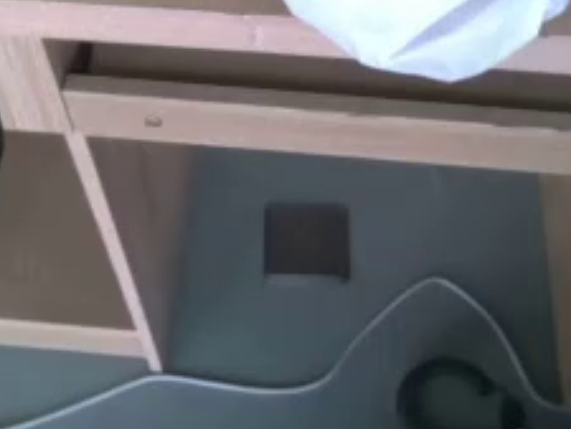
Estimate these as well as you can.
measured depth of the spot at column 39, row 156: 1.041 metres
viewer distance to the spot at column 338, row 201: 1.170 metres
d(the spot at column 282, row 374, the spot at column 39, row 156): 0.408 metres
distant one of the spot at column 249, row 118, the spot at column 186, row 409: the spot at column 186, row 409
